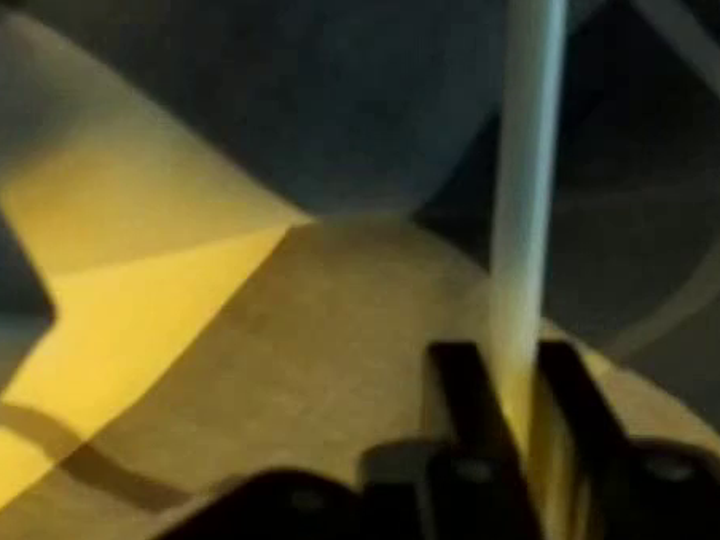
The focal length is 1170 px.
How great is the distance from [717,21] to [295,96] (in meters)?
0.07

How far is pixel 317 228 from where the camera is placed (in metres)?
0.20

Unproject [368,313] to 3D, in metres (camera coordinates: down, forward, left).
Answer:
(0.008, 0.212, -0.001)

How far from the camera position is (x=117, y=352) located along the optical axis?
20.5 centimetres

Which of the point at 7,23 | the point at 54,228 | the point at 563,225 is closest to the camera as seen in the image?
the point at 7,23

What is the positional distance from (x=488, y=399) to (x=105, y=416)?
0.09 metres

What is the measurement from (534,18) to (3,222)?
0.07 m

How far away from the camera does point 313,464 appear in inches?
9.19

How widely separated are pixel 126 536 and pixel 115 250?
0.08m

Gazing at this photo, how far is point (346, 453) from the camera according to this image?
0.23m

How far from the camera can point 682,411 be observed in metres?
0.27

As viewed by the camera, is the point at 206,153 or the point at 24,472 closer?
the point at 206,153

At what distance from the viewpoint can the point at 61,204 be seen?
6.87 inches

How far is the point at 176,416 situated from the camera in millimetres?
219

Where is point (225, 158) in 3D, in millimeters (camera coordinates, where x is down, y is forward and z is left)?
(-17, 180, 21)

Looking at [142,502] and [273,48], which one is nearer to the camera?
[273,48]

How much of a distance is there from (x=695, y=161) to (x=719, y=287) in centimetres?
3.7

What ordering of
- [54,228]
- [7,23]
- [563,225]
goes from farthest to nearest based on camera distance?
[563,225] > [54,228] > [7,23]

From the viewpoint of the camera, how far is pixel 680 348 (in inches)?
9.80

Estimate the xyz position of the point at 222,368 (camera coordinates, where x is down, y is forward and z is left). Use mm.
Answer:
(18, 214, 26)

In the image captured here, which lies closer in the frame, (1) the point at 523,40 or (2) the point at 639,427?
(1) the point at 523,40

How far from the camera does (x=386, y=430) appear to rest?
9.10 inches

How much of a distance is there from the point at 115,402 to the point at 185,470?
23 millimetres
